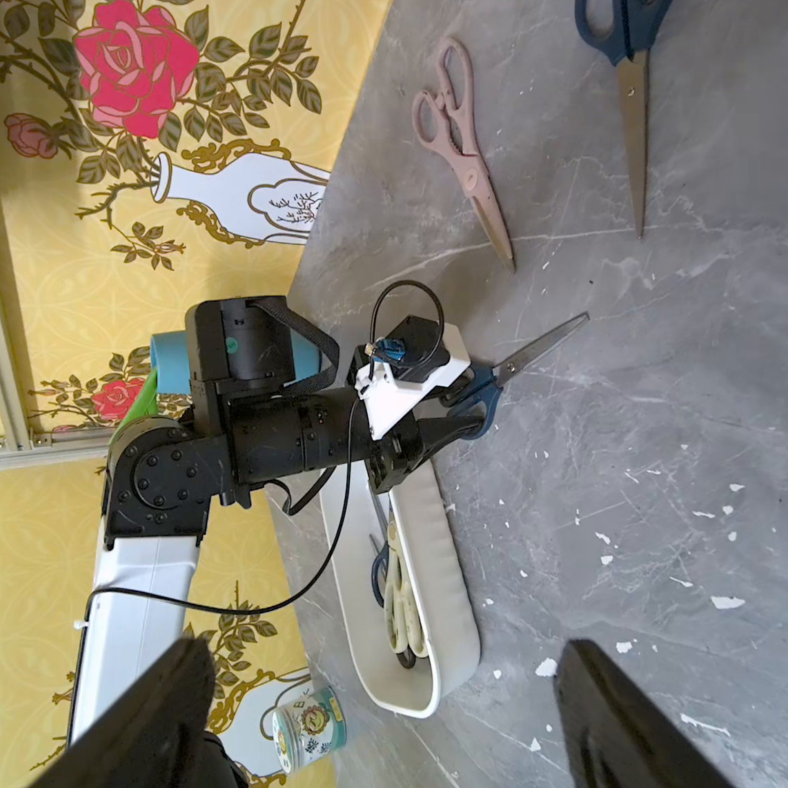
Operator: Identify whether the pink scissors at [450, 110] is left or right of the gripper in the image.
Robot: right
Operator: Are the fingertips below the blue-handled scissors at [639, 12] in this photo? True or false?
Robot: true
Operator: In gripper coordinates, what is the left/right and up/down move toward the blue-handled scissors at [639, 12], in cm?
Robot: 14.9 centimeters right / 15.4 centimeters up
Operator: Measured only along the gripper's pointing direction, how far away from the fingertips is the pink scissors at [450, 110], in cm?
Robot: roughly 40.9 centimeters
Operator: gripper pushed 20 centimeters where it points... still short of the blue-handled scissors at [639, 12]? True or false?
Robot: true
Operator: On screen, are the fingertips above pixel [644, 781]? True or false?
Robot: true
